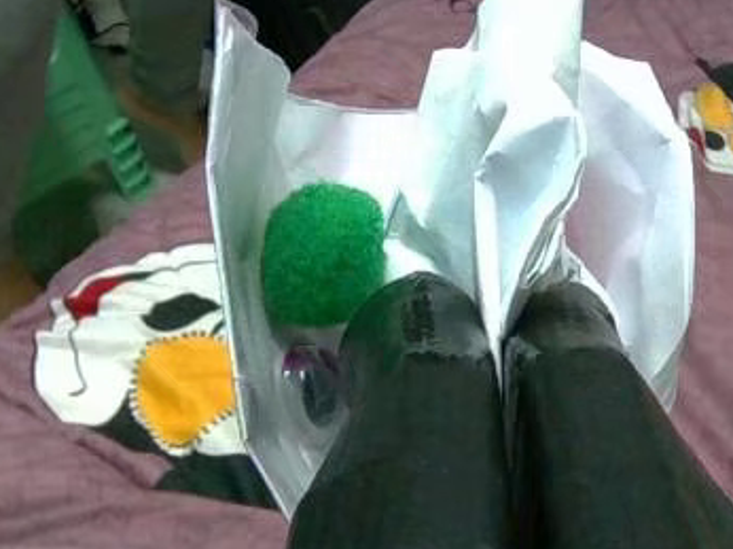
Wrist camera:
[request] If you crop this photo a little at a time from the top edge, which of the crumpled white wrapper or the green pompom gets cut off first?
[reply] the crumpled white wrapper
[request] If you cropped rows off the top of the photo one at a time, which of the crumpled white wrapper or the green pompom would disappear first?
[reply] the crumpled white wrapper
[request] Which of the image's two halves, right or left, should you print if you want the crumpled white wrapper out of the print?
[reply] left
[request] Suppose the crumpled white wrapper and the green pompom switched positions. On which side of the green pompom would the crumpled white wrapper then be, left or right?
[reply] left
